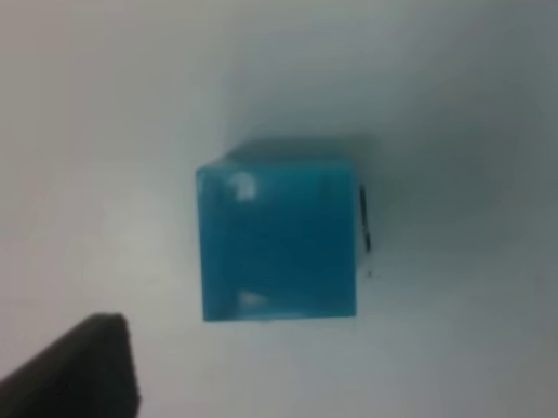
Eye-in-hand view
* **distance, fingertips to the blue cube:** 2 in
